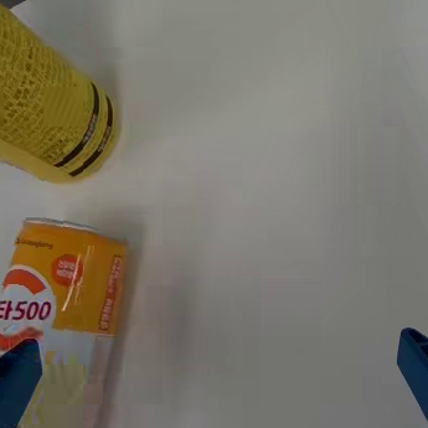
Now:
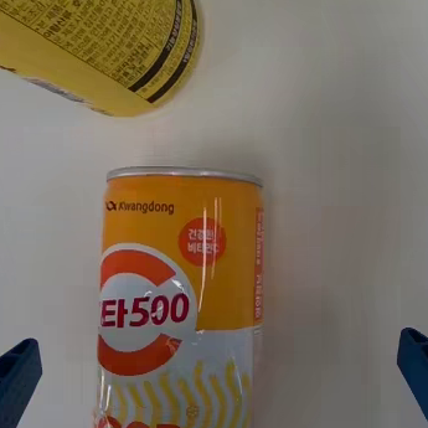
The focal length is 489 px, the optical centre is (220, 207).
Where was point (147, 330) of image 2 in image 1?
[22, 323]
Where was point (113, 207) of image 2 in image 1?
[18, 242]
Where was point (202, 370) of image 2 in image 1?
[53, 354]
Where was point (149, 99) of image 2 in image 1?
[71, 174]
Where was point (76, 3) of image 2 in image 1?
[10, 115]
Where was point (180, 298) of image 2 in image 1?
[46, 304]
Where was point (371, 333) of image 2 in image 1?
[189, 353]
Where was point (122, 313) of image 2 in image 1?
[8, 310]
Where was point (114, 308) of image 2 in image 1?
[4, 306]
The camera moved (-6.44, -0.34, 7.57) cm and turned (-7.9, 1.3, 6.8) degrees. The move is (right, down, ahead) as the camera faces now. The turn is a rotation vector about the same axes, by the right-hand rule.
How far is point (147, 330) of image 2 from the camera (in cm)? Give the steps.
Same point in image 1: (22, 323)
Lens distortion: small
With the camera's turn undone = (22, 323) rotated by (7.9, -1.3, -6.8) degrees = (25, 277)
Shift in x = 25 − 147 = -122 px
Pixels from centre = 25 − 220 = -195 px
Depth = (focal length × move right − pixels from centre × move ahead) / shift = (489 × (-6.44) − (-195) × 7.57) / (-122) = (-3149.16 − (-1476.15)) / (-122) = -1673.01 / (-122) = 13.7 cm
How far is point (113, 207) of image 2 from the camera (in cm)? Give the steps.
Same point in image 1: (18, 242)
Lens distortion: small
With the camera's turn undone = (18, 242) rotated by (7.9, -1.3, -6.8) degrees = (7, 199)
Shift in x = 7 − 113 = -106 px
Pixels from centre = 7 − 220 = -213 px
Depth = (focal length × move right − pixels from centre × move ahead) / shift = (489 × (-6.44) − (-213) × 7.57) / (-106) = (-3149.16 − (-1612.41)) / (-106) = -1536.75 / (-106) = 14.5 cm
